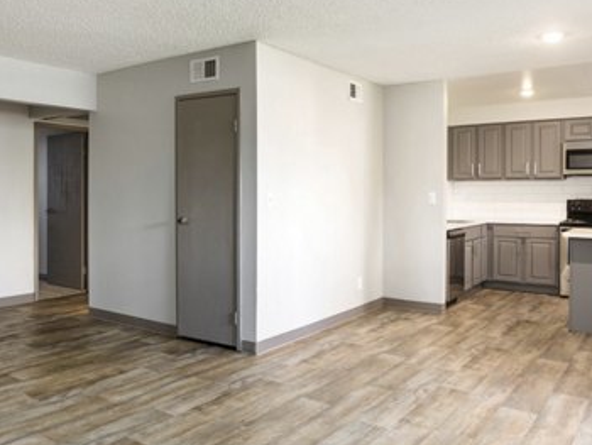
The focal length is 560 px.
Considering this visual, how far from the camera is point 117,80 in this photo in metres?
5.41

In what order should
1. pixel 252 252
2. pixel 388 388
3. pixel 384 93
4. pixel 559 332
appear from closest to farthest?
pixel 388 388 → pixel 252 252 → pixel 559 332 → pixel 384 93

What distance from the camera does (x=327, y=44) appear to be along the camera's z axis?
4395mm

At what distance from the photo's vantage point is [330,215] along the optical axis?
210 inches

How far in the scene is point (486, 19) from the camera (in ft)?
12.2

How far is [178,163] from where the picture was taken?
487 centimetres

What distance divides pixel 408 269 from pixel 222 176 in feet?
8.49

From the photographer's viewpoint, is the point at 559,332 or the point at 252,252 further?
the point at 559,332

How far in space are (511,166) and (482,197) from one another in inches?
27.9

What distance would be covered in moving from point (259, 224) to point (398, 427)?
75.8 inches

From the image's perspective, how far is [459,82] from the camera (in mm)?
5948

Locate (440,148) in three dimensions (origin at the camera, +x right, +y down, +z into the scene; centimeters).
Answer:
(153, -79, 589)

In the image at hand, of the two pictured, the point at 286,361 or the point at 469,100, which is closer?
the point at 286,361

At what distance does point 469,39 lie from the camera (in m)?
4.24

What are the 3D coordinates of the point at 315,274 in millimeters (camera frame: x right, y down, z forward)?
(177, 478, 5137)

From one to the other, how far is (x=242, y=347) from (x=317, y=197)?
4.98ft

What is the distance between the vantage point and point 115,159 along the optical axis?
5449 millimetres

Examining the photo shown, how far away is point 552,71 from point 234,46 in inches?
124

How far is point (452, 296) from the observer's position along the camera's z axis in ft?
20.9

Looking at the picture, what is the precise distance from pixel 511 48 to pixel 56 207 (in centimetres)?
598

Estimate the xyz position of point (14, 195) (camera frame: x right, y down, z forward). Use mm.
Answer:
(-3246, -315, 6372)

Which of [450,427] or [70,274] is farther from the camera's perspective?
[70,274]

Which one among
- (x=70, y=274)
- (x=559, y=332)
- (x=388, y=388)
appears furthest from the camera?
(x=70, y=274)
